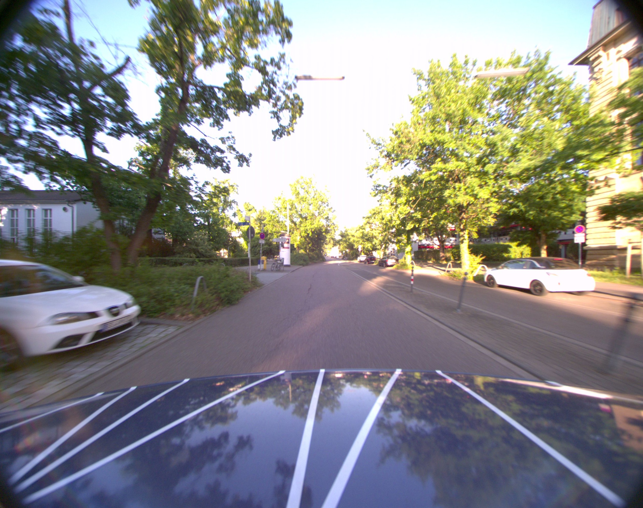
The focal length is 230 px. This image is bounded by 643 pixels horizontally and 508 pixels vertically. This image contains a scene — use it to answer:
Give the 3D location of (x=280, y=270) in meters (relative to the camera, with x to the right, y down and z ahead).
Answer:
(-4.16, 1.39, 22.39)

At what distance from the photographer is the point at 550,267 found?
8428 mm

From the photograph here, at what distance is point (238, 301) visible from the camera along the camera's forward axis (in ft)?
24.2

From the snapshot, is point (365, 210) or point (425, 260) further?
point (425, 260)

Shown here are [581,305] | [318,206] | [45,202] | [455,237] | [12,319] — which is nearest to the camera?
[12,319]

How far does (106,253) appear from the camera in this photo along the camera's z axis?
22.6ft

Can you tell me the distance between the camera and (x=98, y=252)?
7.49 meters

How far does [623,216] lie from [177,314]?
62.4 ft

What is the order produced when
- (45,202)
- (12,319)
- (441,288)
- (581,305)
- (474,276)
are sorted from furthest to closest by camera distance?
(45,202)
(474,276)
(441,288)
(581,305)
(12,319)

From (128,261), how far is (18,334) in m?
5.36

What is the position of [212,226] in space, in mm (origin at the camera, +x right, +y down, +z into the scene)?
(-17919, -4874, 36632)

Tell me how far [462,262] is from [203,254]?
2675 centimetres

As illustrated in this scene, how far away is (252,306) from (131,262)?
4.36m

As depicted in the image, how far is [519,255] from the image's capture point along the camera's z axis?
24383 mm

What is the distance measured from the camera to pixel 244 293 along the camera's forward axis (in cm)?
913

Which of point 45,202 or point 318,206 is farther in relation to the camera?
point 318,206

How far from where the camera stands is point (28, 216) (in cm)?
2334

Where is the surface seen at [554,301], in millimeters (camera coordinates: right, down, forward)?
(8250, 1622, 8053)

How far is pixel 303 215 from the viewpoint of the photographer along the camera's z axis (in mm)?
42285

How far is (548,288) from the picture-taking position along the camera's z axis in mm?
8091

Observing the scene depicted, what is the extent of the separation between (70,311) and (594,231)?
2726 centimetres

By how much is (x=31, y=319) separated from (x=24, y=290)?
102 cm

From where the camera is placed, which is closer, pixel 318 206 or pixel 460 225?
pixel 460 225
